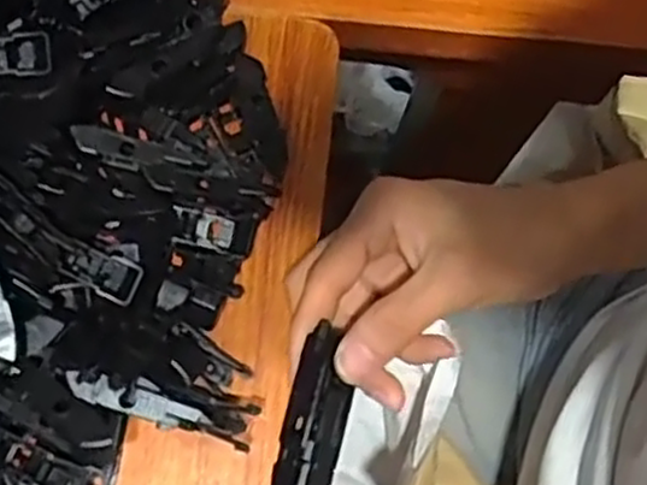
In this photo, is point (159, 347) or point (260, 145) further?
point (260, 145)

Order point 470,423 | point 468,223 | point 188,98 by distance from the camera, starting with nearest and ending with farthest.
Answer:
1. point 468,223
2. point 188,98
3. point 470,423

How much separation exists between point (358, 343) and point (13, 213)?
16.8cm

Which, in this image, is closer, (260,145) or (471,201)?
(471,201)

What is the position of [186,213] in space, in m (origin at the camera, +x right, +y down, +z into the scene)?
(-0.065, -0.014, 0.403)

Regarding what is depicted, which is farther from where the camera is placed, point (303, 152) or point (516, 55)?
point (516, 55)

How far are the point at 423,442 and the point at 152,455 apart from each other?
13.7 centimetres

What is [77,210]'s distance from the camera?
1.294ft

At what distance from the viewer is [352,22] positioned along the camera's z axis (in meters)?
0.47

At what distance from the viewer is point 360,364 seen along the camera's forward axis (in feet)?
1.05

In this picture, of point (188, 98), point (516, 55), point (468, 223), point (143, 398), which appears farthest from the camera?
point (516, 55)

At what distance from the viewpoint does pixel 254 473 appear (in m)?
0.40

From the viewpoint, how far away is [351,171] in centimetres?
102.7

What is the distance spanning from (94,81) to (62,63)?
0.02 m

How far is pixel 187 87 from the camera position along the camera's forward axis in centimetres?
41.6

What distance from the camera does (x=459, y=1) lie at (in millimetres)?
472

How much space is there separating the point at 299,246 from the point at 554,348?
18.0 centimetres

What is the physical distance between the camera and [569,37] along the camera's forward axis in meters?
0.47

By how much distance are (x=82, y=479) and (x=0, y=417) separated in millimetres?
46

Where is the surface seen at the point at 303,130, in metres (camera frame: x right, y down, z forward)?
(-0.011, -0.058, 0.448)

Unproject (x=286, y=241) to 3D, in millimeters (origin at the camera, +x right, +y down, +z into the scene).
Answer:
(-19, -1, 433)

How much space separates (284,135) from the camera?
0.44m

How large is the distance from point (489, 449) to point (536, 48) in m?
0.24
